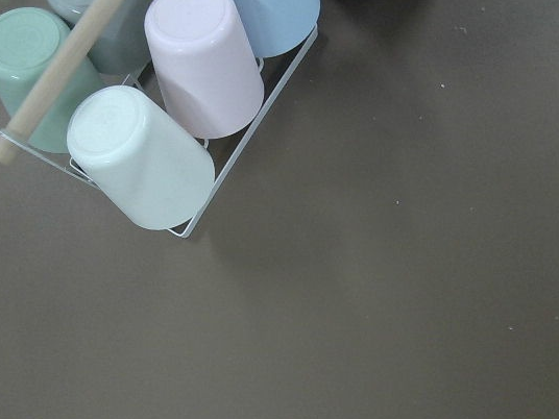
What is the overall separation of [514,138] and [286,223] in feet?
0.675

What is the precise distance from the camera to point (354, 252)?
16.36 inches

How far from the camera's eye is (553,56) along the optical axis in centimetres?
42.9

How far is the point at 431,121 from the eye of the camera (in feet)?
1.410

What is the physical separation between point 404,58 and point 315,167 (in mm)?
126

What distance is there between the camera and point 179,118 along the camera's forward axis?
1.137 feet

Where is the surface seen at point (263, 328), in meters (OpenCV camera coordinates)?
(-0.014, 0.102, 0.411)

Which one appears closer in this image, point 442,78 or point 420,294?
point 420,294

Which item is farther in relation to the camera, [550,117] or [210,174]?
[550,117]

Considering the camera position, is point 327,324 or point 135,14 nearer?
point 135,14

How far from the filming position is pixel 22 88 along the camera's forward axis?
0.302m

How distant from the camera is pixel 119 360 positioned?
0.418 metres

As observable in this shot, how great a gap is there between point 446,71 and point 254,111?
19.0cm

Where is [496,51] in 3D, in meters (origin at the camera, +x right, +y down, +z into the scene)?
(0.189, -0.138, 0.435)

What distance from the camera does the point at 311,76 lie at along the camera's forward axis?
0.448m

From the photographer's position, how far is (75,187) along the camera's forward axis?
451 millimetres

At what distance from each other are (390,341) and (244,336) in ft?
0.399

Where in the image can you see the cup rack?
(250,129)
